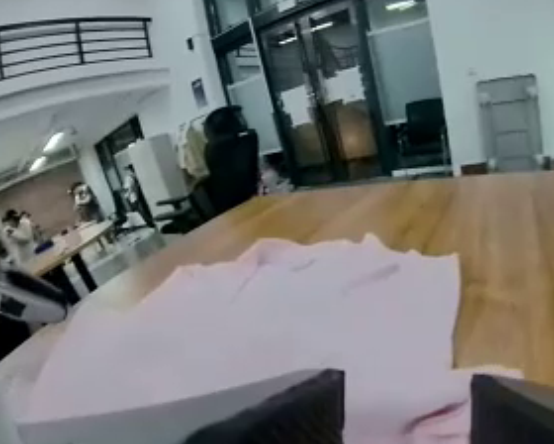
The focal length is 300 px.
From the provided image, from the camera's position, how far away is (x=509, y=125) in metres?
2.40

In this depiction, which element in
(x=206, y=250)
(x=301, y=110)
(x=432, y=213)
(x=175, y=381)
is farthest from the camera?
(x=301, y=110)

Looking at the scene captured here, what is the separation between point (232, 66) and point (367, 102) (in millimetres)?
2531

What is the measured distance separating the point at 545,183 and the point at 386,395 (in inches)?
21.18

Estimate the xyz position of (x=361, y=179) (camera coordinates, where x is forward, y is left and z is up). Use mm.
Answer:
(4295, -1202, 640)

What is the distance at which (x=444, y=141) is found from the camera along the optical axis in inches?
117.91

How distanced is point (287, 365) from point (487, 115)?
3.42m

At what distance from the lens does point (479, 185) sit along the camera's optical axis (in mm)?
520

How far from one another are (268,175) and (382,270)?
476.3cm

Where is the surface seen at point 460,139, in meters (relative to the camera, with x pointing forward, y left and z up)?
(2.890, -2.009, 0.989)

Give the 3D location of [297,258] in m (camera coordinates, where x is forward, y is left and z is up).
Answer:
(0.465, -0.030, -0.056)

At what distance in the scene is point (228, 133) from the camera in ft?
5.51

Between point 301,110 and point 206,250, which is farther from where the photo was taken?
point 301,110

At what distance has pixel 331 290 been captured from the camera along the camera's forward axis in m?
0.34

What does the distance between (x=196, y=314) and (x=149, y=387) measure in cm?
11.7

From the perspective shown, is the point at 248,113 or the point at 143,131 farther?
the point at 143,131

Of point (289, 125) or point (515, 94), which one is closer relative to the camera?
point (515, 94)

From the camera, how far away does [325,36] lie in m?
3.79

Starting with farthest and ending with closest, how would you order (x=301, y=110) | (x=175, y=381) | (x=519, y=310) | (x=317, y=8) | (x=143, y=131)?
(x=143, y=131) > (x=301, y=110) > (x=317, y=8) > (x=175, y=381) > (x=519, y=310)

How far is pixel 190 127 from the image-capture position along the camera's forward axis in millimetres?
5267

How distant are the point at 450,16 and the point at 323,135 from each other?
2368 millimetres

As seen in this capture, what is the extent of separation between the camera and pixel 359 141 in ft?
13.38

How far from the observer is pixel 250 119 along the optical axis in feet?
16.75
